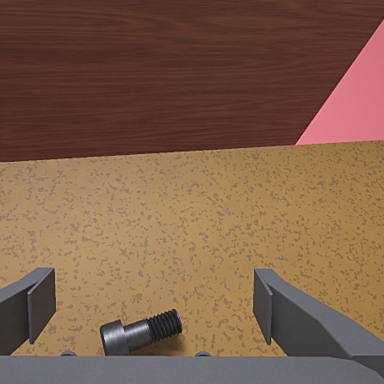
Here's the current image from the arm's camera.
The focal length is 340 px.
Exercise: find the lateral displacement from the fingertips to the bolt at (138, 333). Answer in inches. That's 0.7 in left.
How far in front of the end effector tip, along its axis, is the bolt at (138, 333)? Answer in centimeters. About 8.7 cm, forward only.
